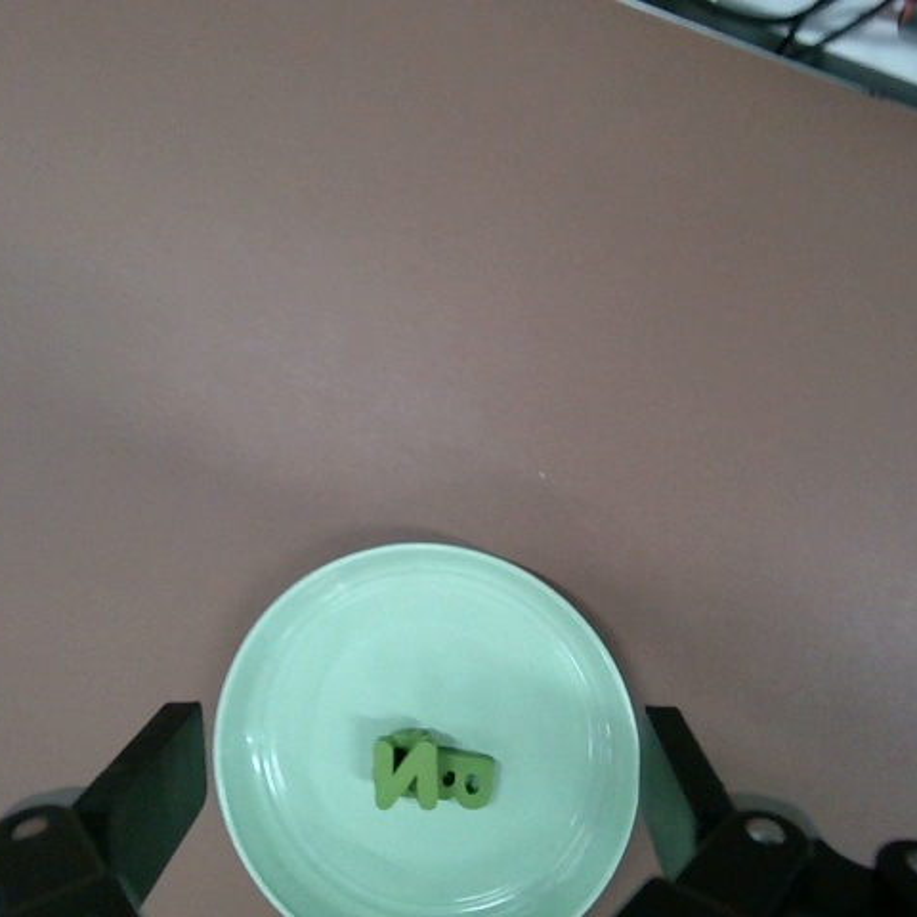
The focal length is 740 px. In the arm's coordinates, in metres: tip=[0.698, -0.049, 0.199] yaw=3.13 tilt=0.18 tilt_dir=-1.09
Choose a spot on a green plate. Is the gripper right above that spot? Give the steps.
Green plate: pixel (438, 639)
Going straight down, the gripper lands at: (484, 622)
Error right in the image: about -0.023 m
Error up in the image: about -0.008 m
Image right, in the arm's axes = (cos(yaw), sin(yaw)) = (cos(3.13), sin(3.13)) = (-1.000, 0.012)
Image up, in the arm's axes = (-sin(yaw), cos(yaw)) = (-0.012, -1.000)
Move = error right * image right + error up * image up = -0.023 * (-1.000, 0.012) + (-0.008) * (-0.012, -1.000) = (0.023, 0.008) m
Target = tip + move = (0.698, -0.049) + (0.023, 0.008) = (0.721, -0.041) m
Distance to move = sqrt(0.023^2 + 0.008^2) = 0.024 m
Lined up (within 0.02 m)? 0.024 >= 0.02, so no
